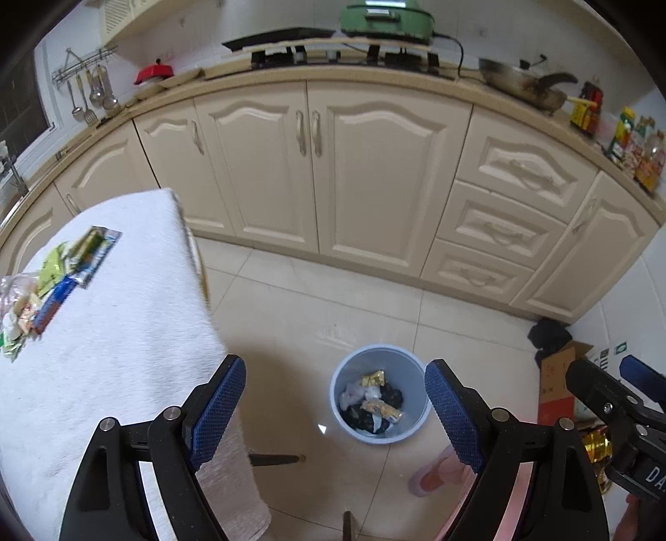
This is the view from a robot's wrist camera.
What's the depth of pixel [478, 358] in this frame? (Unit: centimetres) 86.2 centimetres
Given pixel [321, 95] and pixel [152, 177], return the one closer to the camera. pixel [321, 95]
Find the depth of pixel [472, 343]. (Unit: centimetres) 89.6 centimetres
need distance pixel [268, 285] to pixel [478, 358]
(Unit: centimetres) 88.3 centimetres
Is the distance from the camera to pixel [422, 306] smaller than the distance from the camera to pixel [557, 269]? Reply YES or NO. NO
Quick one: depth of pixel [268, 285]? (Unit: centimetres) 105.4 centimetres
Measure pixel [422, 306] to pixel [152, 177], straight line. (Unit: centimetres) 130.8 centimetres
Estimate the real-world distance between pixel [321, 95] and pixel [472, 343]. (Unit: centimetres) 96.7 centimetres
